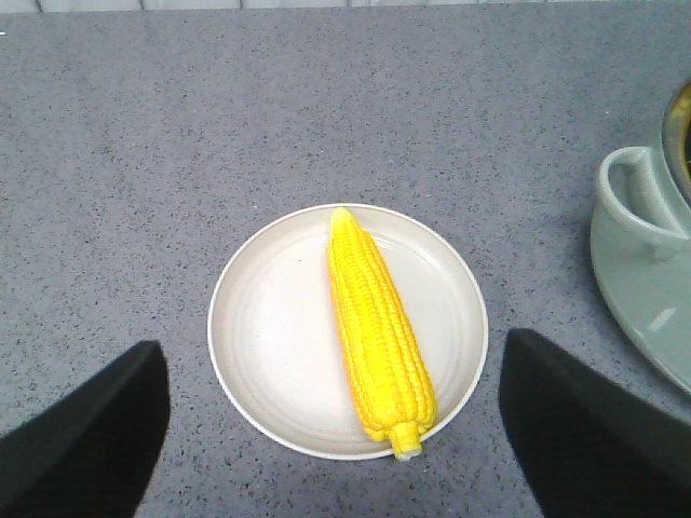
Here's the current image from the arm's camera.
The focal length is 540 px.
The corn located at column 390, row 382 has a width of 1.8 inches.
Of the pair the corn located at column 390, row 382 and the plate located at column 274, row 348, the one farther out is the plate.
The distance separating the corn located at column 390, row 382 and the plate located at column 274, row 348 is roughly 3.9 inches.
